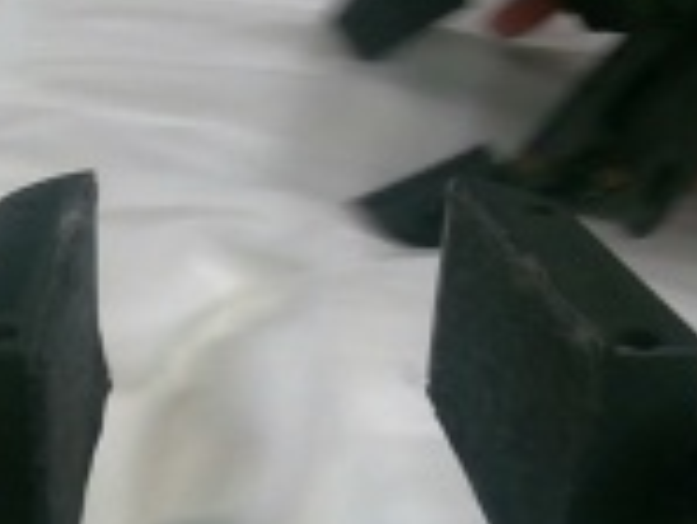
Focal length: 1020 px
<question>Check which of the surface at [306, 474] and the surface at [348, 91] is farther from the camera.</question>
<answer>the surface at [348, 91]</answer>
<question>Does the surface at [142, 414] lie farther from the camera than the surface at [596, 259]?</question>
<answer>yep</answer>
<question>What depth does the camera see the surface at [119, 460] at (centimeters)?</question>
<answer>23.4 centimetres</answer>
